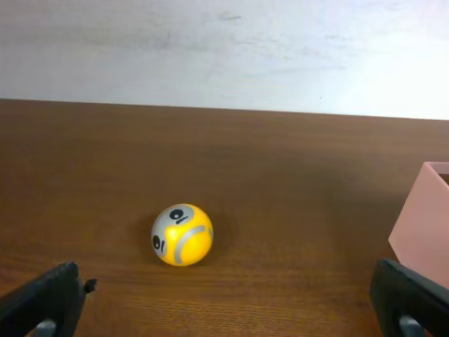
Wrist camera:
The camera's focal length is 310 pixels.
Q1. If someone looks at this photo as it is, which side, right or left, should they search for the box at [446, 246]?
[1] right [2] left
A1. [1] right

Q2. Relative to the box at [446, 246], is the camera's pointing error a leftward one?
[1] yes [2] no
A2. [1] yes

